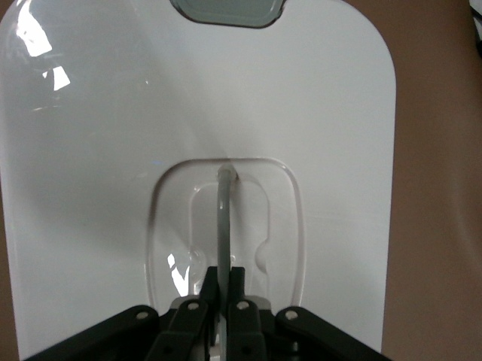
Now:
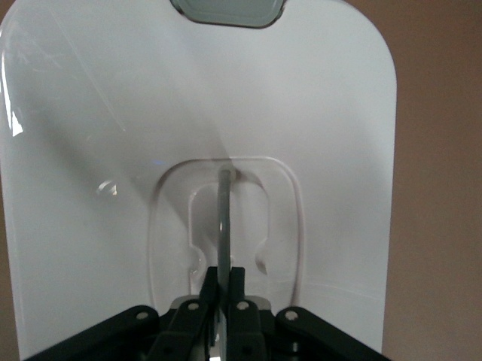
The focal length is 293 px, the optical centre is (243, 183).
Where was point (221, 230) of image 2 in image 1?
moved
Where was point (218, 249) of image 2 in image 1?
moved
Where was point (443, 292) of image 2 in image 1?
[425, 273]
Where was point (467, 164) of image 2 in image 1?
[422, 134]
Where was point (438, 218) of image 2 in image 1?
[406, 189]
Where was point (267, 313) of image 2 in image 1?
on the gripper
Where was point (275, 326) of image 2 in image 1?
on the gripper
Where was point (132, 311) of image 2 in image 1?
on the gripper
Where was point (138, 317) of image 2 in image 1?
on the gripper
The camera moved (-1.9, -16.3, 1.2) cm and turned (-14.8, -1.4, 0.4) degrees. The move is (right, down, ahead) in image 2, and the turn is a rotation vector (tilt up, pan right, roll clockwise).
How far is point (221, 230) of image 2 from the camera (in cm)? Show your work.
In image 1: it moved, so can't triangulate
Depth by eye ~ 15.4 cm
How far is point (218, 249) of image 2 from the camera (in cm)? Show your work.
In image 1: it moved, so can't triangulate
Depth by eye ~ 15.4 cm
